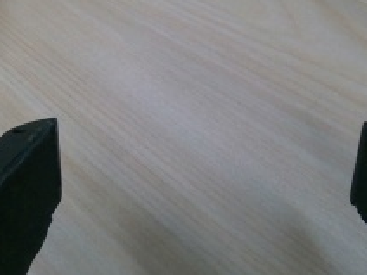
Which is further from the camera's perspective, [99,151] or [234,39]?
[234,39]

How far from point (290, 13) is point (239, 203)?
3.49 inches

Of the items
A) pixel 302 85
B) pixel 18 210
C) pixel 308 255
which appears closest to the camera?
pixel 18 210

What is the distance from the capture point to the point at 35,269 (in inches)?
4.77

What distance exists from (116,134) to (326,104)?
8.0 centimetres

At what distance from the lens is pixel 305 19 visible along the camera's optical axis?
161 mm

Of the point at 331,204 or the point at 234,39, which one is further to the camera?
the point at 234,39

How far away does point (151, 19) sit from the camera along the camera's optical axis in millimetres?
163

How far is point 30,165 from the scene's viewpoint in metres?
0.076

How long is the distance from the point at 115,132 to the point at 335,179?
7.9 cm

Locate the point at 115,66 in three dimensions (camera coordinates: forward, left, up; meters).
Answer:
(0.153, 0.028, 0.030)

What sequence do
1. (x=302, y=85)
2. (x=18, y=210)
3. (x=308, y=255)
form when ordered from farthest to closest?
(x=302, y=85) > (x=308, y=255) > (x=18, y=210)

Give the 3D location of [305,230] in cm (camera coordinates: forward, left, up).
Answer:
(12.5, -3.9, -3.0)

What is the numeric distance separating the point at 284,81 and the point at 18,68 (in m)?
0.110

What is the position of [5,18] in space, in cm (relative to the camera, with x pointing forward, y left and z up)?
(16.6, 8.2, 5.5)

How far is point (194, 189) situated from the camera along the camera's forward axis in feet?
0.430

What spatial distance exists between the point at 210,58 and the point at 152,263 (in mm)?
82

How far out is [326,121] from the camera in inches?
5.55

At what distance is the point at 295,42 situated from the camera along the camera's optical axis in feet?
0.513

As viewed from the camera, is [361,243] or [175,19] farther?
[175,19]

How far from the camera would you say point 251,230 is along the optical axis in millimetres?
125

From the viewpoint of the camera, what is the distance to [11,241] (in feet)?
0.229
